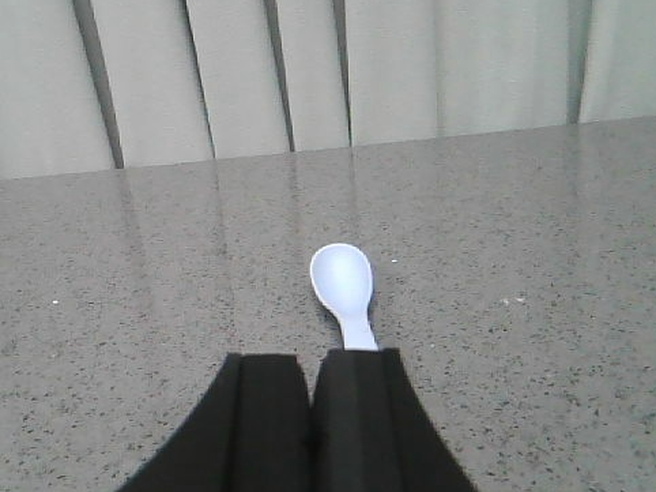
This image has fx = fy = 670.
Work out how far point (215,348) is from point (462,485). [centimeters]
It's about 29.4 centimeters.
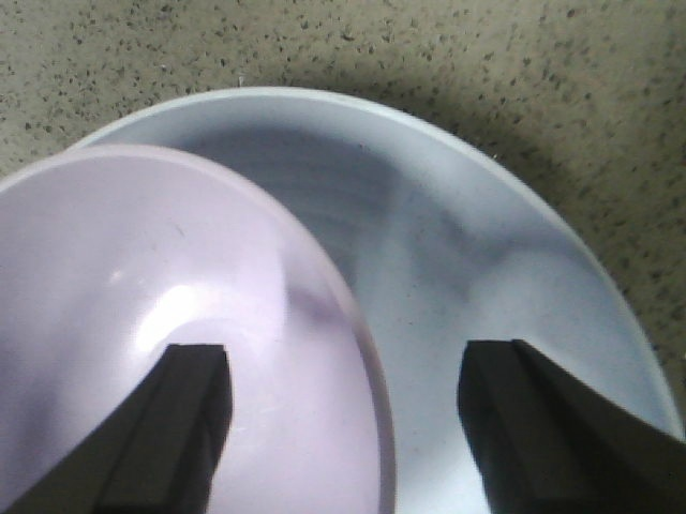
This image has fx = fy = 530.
Work out how far point (249,93) is from point (631,210). [centimeters]
It's about 11.6 centimeters.
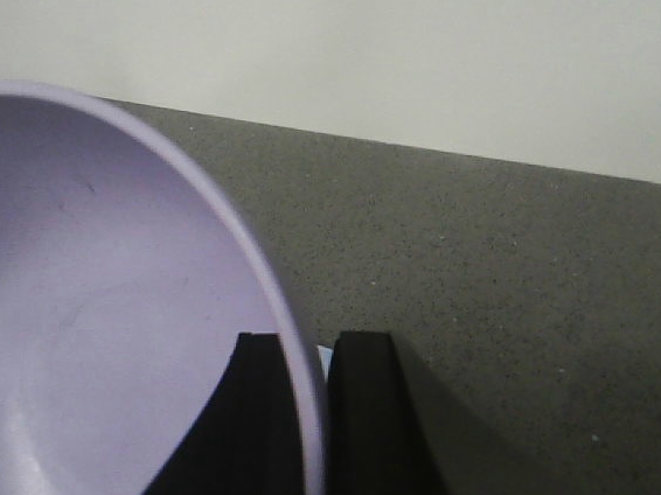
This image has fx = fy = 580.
Work out how far point (523,9) is from point (474,438). [centimeters]
It's about 50.1 centimeters.
